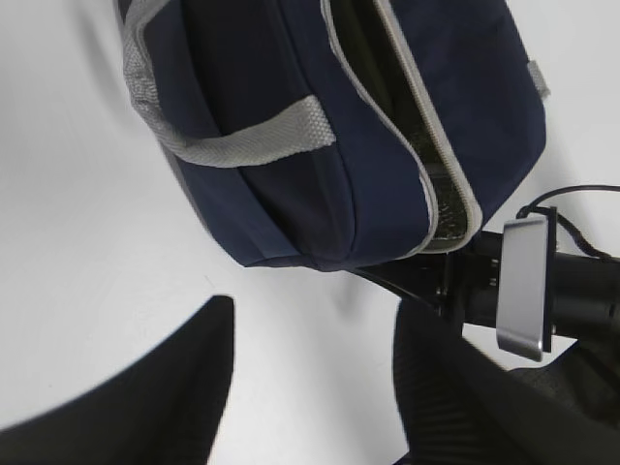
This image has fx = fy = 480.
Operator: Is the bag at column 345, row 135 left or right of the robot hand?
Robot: right
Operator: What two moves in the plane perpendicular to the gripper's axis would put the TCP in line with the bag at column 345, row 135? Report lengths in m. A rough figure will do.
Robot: right: 0.01 metres and up: 0.04 metres
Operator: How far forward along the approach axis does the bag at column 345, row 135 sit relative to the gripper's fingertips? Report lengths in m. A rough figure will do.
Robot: about 0.07 metres
